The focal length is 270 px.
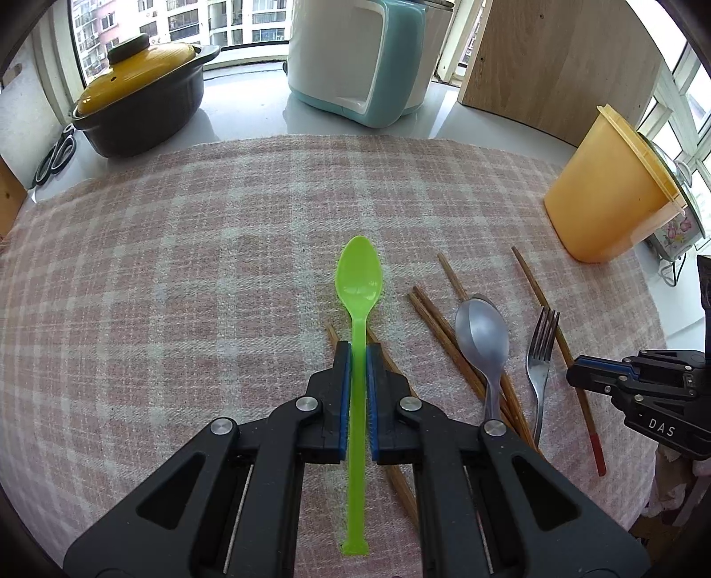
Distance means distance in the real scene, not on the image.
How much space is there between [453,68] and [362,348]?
0.47 m

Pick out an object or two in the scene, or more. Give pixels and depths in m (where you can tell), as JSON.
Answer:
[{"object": "metal spoon", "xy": [481, 329], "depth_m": 0.153}, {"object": "orange plastic container", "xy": [611, 195]}, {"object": "green plastic spoon", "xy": [357, 284], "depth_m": 0.139}, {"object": "metal fork", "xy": [539, 351], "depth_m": 0.163}, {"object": "pink checked cloth", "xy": [177, 266], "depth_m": 0.151}, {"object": "yellow lid", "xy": [155, 61]}]

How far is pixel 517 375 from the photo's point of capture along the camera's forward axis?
0.16 metres

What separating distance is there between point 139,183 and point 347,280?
0.685 ft

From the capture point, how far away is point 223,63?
27.7 cm

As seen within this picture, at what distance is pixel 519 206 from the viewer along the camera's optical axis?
231mm

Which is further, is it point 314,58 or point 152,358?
point 314,58

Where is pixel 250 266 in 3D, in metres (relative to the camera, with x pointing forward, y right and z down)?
(0.161, -0.065, -0.009)

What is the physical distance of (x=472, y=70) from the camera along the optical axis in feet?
0.90

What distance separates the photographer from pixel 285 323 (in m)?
0.15

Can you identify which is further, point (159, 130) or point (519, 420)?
point (159, 130)

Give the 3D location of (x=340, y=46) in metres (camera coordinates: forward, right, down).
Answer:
(0.174, -0.015, -0.204)

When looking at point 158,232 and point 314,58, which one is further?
point 314,58

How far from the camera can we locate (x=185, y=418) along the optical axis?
0.376 feet

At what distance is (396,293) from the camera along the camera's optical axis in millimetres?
168

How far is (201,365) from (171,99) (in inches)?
9.40

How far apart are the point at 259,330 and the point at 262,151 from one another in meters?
0.15

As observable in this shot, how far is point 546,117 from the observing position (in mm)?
335
